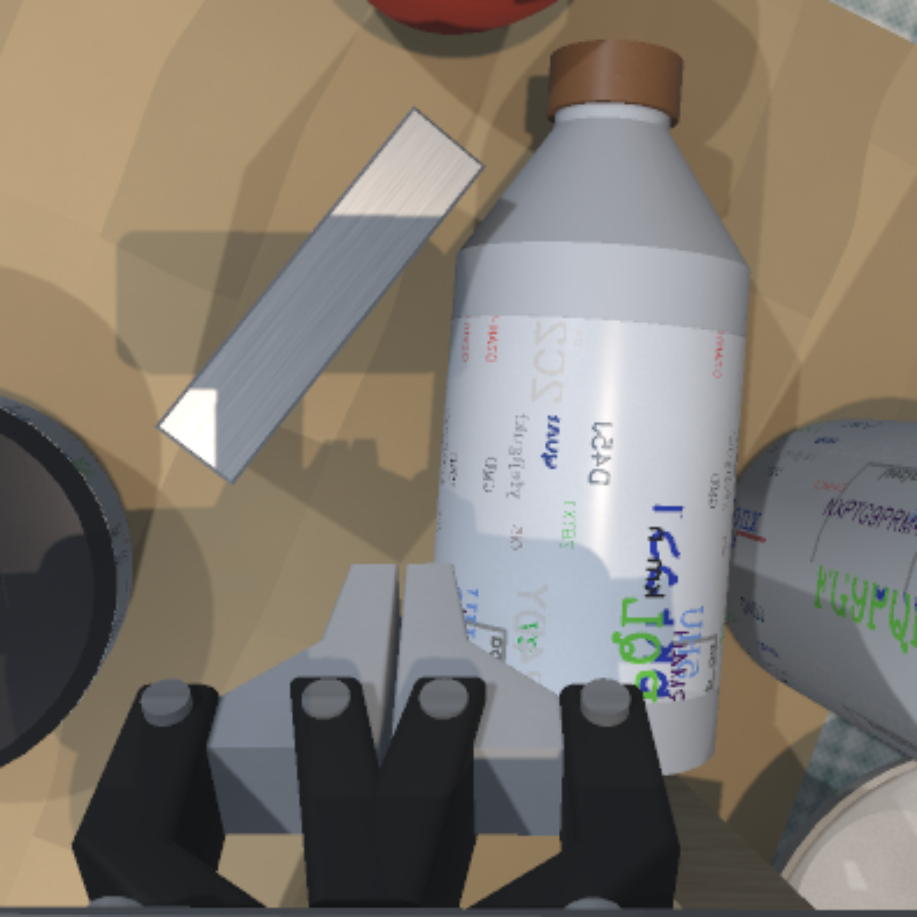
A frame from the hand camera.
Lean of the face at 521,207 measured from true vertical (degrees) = 26
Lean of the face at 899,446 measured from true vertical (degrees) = 0
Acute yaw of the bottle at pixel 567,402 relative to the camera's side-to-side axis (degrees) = 86
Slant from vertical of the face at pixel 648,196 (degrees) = 56
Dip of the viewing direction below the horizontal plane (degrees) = 80
